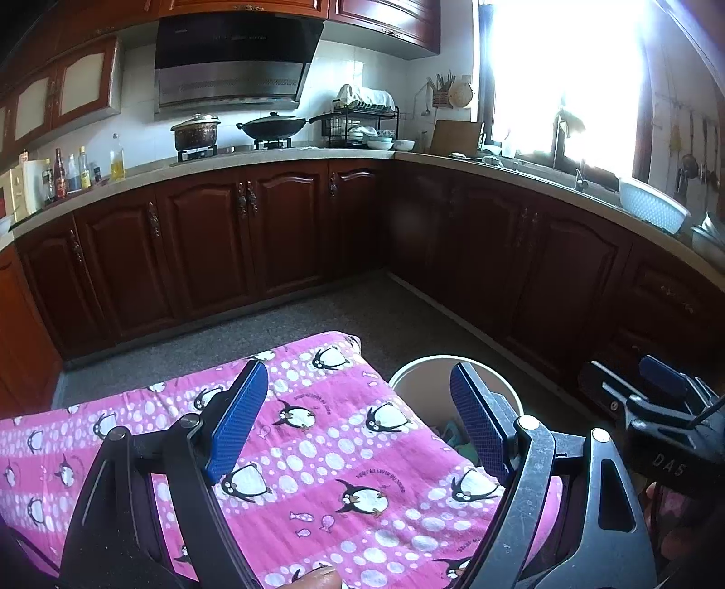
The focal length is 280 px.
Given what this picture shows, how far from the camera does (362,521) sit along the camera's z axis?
215 millimetres

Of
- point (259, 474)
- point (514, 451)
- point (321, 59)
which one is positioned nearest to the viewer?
point (514, 451)

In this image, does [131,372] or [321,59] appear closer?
[131,372]

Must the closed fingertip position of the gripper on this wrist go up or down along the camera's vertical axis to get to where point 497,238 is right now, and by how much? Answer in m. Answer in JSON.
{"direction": "up", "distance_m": 0.276}

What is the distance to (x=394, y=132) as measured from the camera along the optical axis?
5.567ft

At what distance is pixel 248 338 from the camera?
1.239 m

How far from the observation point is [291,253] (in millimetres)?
1351

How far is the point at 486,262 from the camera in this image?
3.663ft

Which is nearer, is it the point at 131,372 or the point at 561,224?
the point at 561,224

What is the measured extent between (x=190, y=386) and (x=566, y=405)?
4.274ft

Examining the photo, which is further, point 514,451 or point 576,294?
point 576,294

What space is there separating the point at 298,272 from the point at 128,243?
864 mm

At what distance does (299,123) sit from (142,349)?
138.9 cm

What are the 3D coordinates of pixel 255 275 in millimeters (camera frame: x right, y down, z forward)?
(-499, -104, 1284)

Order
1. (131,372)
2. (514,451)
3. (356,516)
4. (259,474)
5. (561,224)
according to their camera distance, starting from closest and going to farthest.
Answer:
(514,451) → (356,516) → (259,474) → (561,224) → (131,372)

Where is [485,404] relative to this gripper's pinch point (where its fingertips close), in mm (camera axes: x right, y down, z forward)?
(45, 3, -44)

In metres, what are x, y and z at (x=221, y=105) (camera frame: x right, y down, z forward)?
(-0.790, -1.099, 1.185)

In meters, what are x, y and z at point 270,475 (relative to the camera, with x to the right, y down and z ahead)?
(-0.098, 0.200, 0.255)

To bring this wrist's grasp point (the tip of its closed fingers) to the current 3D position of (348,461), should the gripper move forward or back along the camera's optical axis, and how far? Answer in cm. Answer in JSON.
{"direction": "forward", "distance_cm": 14.9}

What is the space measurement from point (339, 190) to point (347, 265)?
1.455 ft

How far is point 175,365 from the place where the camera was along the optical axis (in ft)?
3.376

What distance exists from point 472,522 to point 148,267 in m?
1.308

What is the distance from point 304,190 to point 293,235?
0.743 ft

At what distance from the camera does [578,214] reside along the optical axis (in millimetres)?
695

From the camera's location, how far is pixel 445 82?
1433 mm

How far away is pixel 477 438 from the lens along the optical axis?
84 millimetres

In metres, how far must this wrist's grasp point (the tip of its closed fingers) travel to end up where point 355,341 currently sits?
0.412
